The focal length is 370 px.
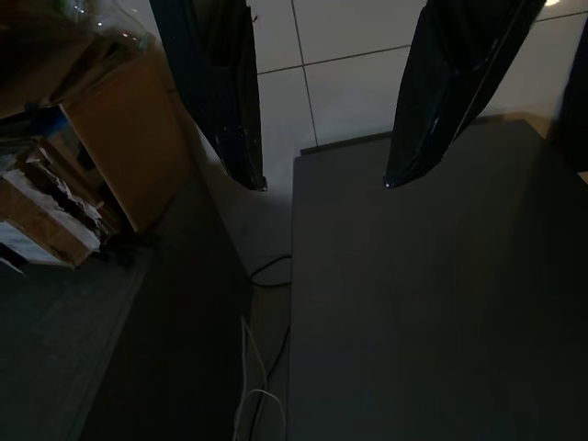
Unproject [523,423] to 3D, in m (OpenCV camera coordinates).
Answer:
(0.218, 0.187, 0.343)

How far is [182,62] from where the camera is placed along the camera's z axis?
6.9 cm

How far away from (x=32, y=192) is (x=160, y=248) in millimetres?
195

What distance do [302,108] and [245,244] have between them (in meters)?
0.378

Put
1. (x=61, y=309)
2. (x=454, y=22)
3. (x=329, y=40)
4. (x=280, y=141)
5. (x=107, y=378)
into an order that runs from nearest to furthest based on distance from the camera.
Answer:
1. (x=454, y=22)
2. (x=107, y=378)
3. (x=61, y=309)
4. (x=329, y=40)
5. (x=280, y=141)

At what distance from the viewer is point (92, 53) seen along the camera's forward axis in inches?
23.97

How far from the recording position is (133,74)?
1.961 ft

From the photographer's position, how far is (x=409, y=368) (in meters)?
0.401

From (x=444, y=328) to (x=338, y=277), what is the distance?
0.150 metres

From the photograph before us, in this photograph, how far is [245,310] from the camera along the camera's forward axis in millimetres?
935

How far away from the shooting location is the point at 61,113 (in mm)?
552

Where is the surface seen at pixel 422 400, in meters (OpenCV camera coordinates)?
(0.134, 0.181, 0.377)

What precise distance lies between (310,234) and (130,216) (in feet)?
0.953

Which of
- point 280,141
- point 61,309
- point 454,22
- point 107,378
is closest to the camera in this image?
point 454,22

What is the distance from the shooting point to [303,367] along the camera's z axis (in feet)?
1.416

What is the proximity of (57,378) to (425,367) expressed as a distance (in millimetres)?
463

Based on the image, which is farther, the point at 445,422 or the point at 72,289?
the point at 72,289

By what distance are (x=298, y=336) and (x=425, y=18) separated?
0.425 metres

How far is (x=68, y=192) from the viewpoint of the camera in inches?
21.49

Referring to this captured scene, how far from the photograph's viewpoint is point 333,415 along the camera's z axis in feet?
1.269

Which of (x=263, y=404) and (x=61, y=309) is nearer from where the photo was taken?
(x=61, y=309)

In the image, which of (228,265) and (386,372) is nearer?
(386,372)

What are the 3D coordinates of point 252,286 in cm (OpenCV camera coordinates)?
(-11.6, 16.7, 101.9)
